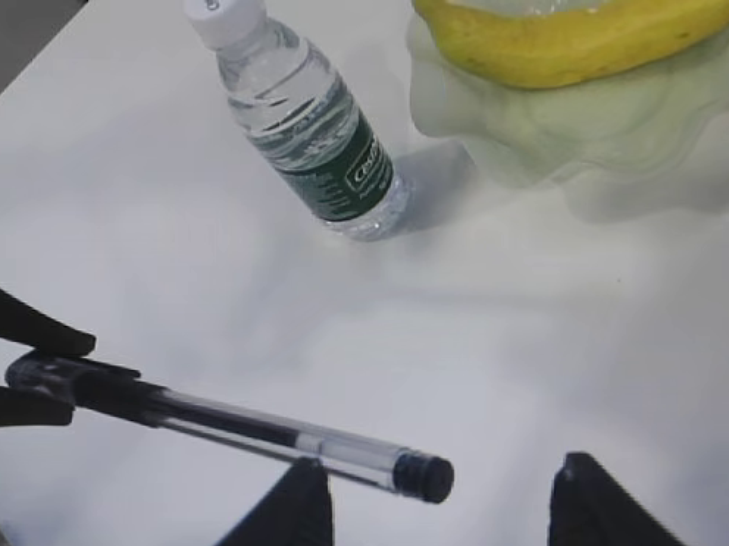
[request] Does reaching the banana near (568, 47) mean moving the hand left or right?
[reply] Right.
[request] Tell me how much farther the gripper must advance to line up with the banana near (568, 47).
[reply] 36.4 cm.
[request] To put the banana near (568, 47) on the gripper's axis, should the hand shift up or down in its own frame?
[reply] Up.
